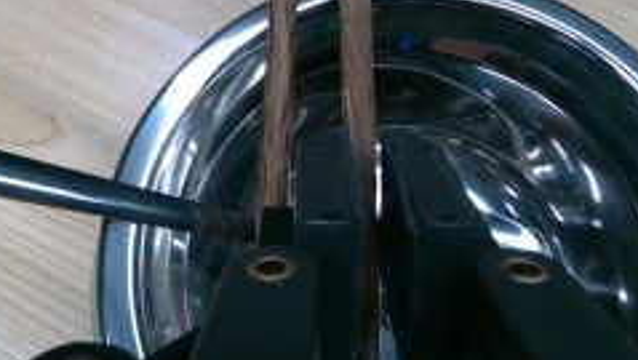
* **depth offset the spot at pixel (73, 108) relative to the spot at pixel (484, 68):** 3.4 cm
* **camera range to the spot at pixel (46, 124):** 18.2 cm
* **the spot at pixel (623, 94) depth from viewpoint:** 13.7 cm
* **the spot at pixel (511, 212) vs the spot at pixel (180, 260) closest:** the spot at pixel (180, 260)
